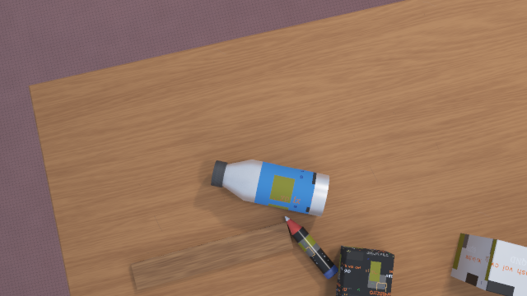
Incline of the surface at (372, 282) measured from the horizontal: 0 degrees
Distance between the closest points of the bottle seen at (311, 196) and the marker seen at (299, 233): 0.4 in
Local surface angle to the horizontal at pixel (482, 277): 90 degrees
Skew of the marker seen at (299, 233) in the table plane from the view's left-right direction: 50 degrees
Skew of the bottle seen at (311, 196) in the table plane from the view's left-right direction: 12 degrees
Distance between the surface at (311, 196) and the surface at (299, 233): 2.1 in
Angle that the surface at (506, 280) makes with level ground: 0 degrees
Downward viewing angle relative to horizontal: 85 degrees
